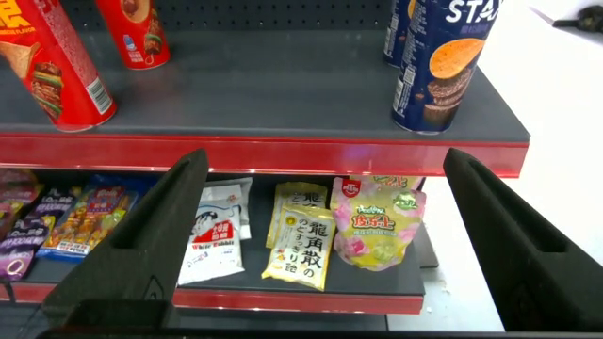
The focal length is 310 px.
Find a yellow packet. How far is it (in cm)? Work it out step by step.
Position in the image: (298, 262)
Edges: (277, 239), (329, 251)
Size in pixels = sqrt((329 - 277)**2 + (251 - 239)**2) = 53 px
Actual size ~ 12.1 cm
Depth = focal length * actual size / size in pixels = 310 * 12.1 / 53 = 70.8 cm
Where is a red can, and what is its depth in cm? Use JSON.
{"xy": [42, 51], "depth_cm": 27.5}
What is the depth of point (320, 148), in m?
0.33
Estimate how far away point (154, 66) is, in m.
0.45
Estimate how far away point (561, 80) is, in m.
2.34
